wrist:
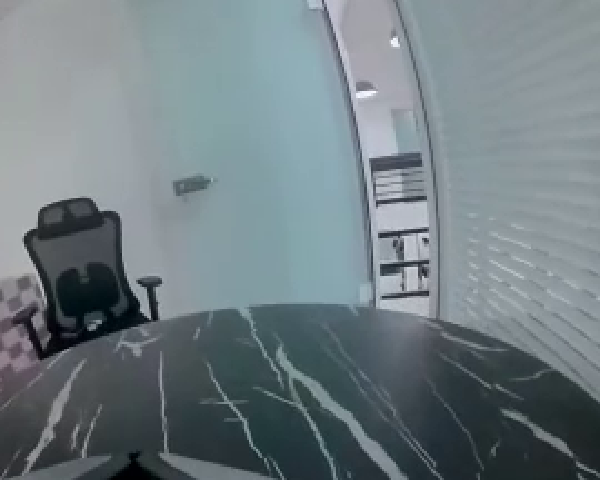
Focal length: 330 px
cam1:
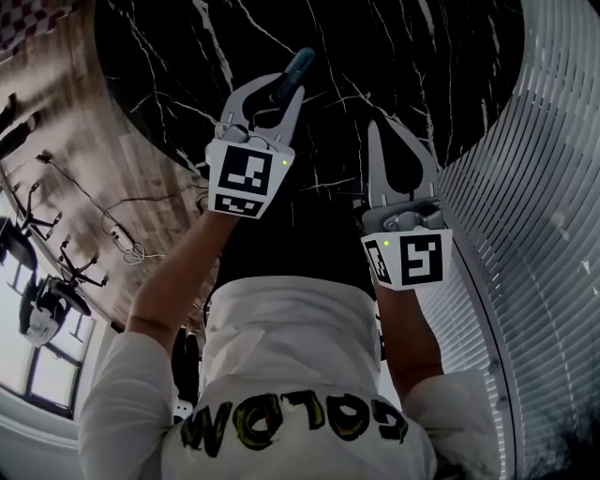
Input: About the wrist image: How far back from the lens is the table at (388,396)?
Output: I'd estimate 0.4 meters.
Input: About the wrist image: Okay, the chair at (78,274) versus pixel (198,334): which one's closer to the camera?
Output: Looks like pixel (198,334).
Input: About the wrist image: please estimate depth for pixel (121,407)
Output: It's roughly 0.3 meters from the lens.
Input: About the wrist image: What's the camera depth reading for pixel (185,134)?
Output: I'd say 1.6 meters.
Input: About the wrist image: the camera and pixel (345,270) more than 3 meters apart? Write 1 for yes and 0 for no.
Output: 0
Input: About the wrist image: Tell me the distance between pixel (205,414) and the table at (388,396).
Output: The distance is about 0.2 meters.
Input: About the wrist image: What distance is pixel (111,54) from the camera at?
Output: I'd say 1.6 meters.
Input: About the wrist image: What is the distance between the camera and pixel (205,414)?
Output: Looks like 0.3 meters.
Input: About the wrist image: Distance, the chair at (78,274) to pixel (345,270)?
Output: That's roughly 1.3 meters.
